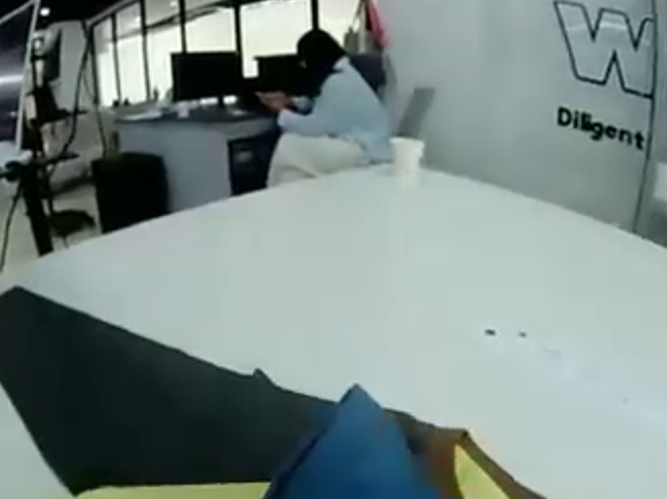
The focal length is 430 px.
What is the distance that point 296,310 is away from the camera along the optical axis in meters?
0.378

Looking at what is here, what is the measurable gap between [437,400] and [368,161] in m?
1.757

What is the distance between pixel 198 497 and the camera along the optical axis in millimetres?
186

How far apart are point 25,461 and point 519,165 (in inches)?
101.39

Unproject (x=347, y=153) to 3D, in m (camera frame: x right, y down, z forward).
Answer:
(0.075, -0.435, 1.941)

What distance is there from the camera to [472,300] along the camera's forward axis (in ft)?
1.378

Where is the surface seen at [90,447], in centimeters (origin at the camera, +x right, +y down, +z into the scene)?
(-14.2, 11.7, 20.8)

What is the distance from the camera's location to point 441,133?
2.467 meters

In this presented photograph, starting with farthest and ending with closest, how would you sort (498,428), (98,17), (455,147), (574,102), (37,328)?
1. (98,17)
2. (455,147)
3. (574,102)
4. (37,328)
5. (498,428)

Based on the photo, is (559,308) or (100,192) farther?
(100,192)

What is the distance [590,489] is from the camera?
0.672 feet

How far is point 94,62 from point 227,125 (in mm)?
5012

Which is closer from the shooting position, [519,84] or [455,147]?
[519,84]

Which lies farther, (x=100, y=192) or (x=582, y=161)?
(x=100, y=192)

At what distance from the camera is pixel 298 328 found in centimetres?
35.1

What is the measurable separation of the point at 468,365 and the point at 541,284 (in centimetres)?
21.3

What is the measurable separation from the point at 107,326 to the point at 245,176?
1940mm

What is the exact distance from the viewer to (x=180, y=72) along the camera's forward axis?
100.36 inches

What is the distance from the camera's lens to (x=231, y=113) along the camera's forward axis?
2.344m

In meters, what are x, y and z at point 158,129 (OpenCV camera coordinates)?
(-0.994, -0.740, 2.339)

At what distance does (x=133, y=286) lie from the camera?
40.6 centimetres

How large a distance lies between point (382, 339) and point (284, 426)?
128mm

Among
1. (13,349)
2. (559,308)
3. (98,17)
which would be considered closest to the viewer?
(13,349)
